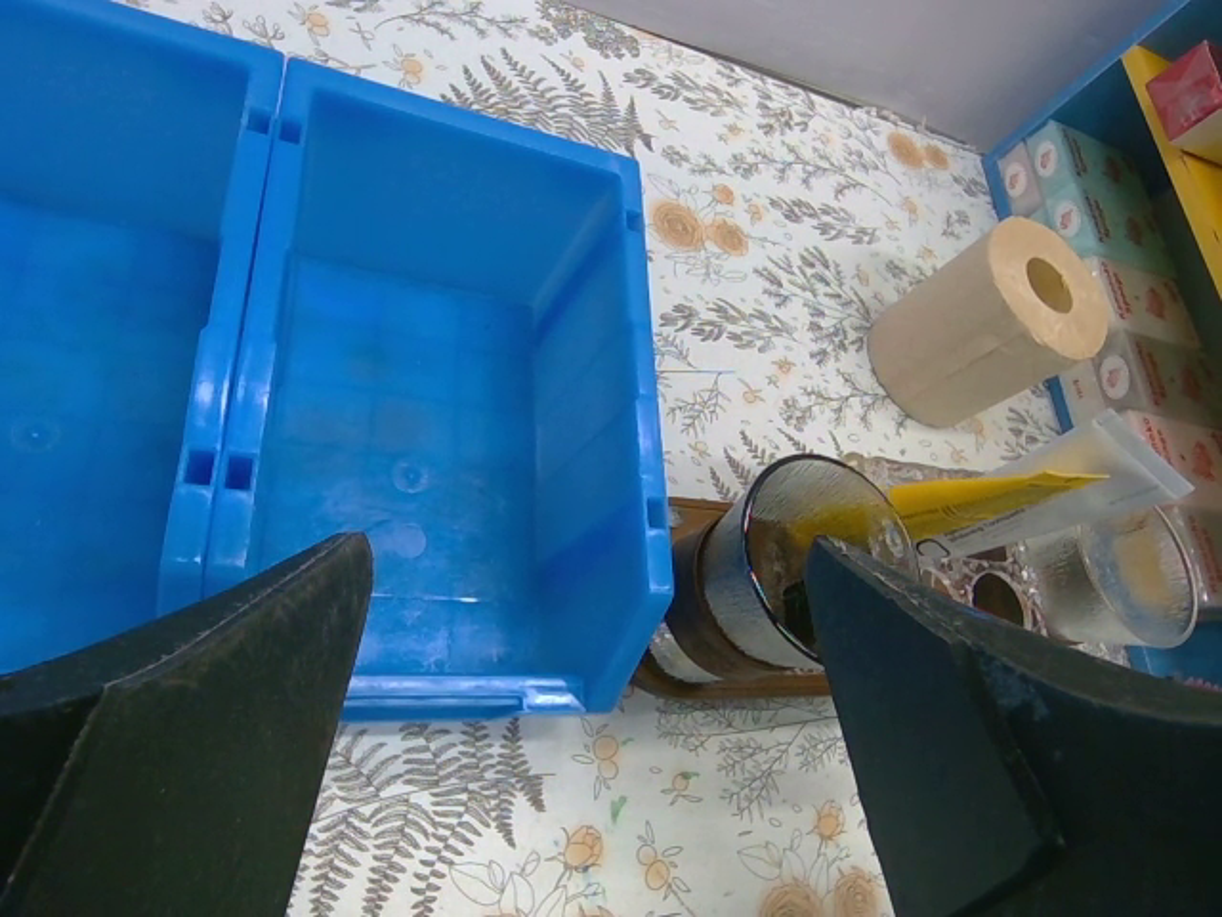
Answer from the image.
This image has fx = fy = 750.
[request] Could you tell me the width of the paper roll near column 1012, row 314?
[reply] 94 millimeters.
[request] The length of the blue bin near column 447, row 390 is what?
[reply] 242 millimeters.
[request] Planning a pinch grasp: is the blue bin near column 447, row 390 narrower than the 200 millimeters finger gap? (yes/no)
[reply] Yes.
